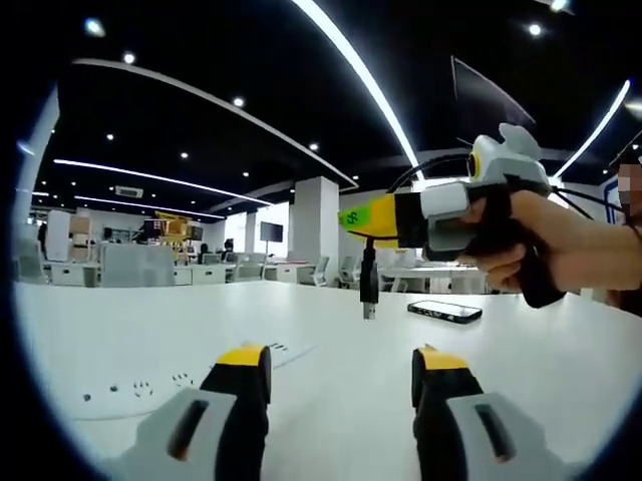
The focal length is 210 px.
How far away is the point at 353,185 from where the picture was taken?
5251 mm

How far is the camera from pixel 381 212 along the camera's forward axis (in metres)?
0.152

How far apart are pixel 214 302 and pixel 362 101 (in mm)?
2945

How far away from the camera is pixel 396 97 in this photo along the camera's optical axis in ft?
7.201

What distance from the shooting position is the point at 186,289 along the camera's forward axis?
1.830 ft

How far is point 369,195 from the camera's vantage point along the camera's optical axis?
18.027 ft

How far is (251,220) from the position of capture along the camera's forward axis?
19.850ft

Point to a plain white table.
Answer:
[301,431]

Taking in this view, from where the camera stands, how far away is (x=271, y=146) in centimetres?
346.9

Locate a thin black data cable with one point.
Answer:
[370,259]

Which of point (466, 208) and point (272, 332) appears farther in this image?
point (272, 332)

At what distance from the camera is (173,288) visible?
552mm

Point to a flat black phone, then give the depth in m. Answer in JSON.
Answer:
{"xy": [445, 312], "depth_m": 0.339}

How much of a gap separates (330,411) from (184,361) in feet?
0.531

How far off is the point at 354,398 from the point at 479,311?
30.1 centimetres

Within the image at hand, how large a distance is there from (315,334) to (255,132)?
3.641m

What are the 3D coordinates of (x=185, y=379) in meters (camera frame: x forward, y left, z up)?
(0.125, 0.139, -0.120)

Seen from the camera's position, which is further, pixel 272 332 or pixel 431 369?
pixel 272 332

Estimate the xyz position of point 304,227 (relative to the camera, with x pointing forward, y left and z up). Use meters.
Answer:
(4.410, 0.704, 0.405)

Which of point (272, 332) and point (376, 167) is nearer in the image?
point (272, 332)
